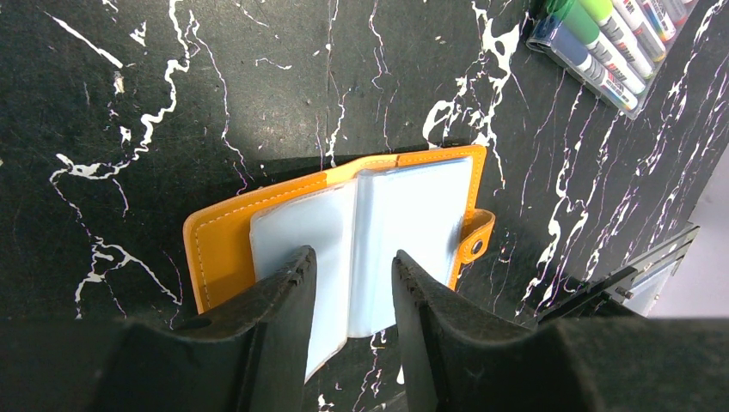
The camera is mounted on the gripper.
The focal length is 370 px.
Depth-wise, pixel 55,217 or pixel 246,178: which comes first?
Pixel 55,217 is the nearer one.
At what distance from the camera does pixel 113,123 appear? No need to be exact.
Roughly 0.11 metres from the viewpoint.
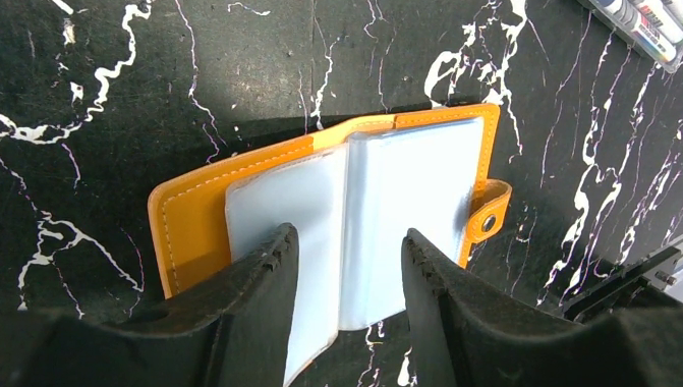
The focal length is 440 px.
Depth-wise, pixel 457,215 or pixel 542,237: which comes first?
Pixel 457,215 is the nearer one.
At what distance from the camera does pixel 79,197 appear? No need to be exact.
Roughly 0.13 metres from the viewpoint.
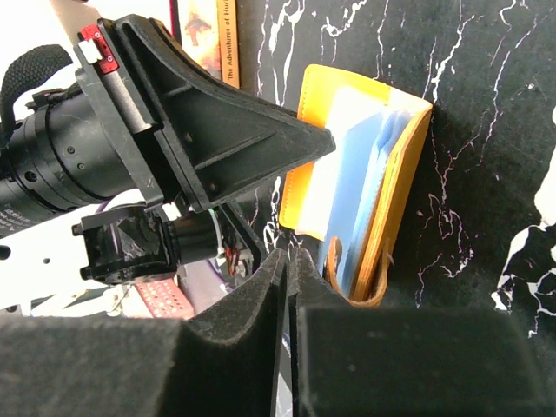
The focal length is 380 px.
Depth-wise, pixel 208,181 or pixel 298,69: which comes first?
Pixel 208,181 is the nearer one.
At what distance from the camera does pixel 116,55 appear? No need to be exact.
Roughly 0.18 metres from the viewpoint.
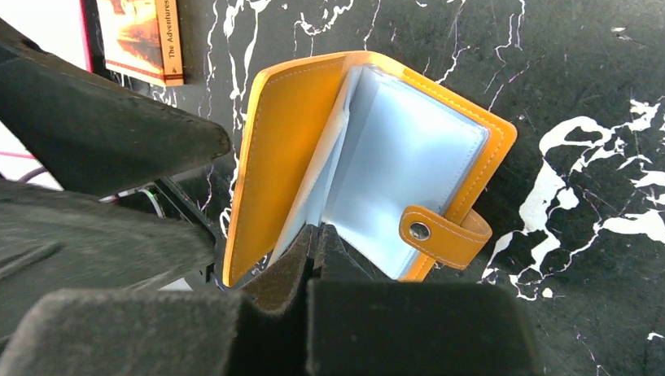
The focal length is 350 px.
Depth-wise, pixel 193,167 or pixel 85,266: which comes first?
Pixel 85,266 is the nearer one.
At what distance from the camera does pixel 596,277 appear? No need to be exact.
Roughly 0.13 metres from the viewpoint.
